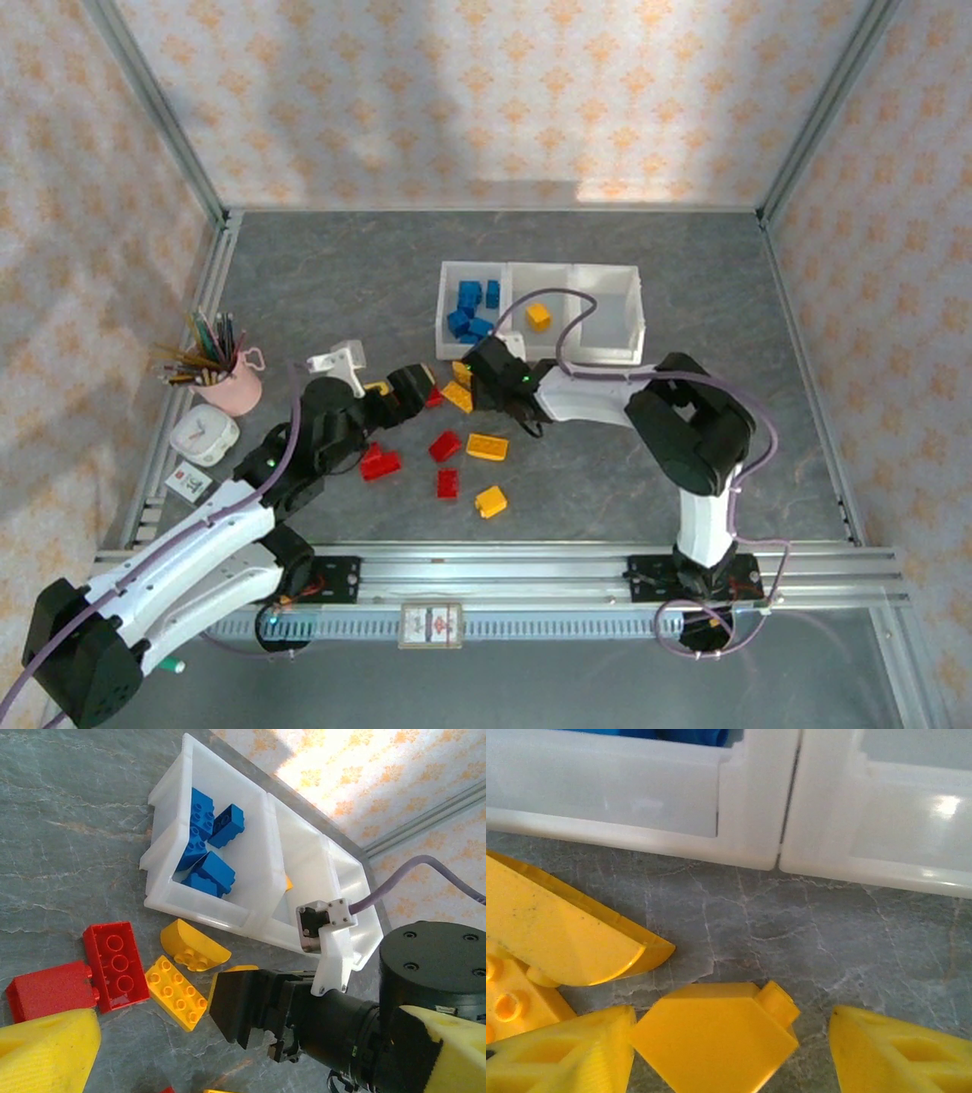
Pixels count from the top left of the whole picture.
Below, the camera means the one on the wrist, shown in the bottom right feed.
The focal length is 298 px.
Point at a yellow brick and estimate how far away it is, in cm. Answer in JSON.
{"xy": [714, 1036], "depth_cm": 7.1}
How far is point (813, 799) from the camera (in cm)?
6.0
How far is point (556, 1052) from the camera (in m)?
0.072
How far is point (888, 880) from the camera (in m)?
0.069
